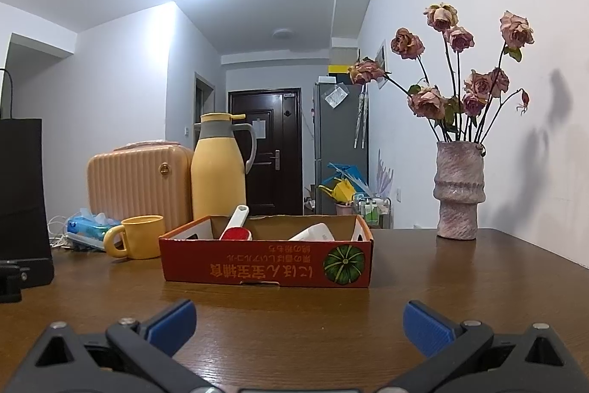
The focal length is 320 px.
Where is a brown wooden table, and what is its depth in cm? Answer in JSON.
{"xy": [450, 295], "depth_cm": 41.0}
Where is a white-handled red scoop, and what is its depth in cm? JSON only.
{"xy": [236, 229], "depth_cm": 59.0}
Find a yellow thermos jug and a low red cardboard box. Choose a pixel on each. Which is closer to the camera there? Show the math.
Yellow thermos jug: pixel (219, 167), depth ≈ 73.9 cm
Low red cardboard box: pixel (266, 265), depth ≈ 45.9 cm
Compare the depths: 45.9 < 73.9
Answer: low red cardboard box
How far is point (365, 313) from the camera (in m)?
0.377
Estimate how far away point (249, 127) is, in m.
0.759
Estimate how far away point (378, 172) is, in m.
2.764
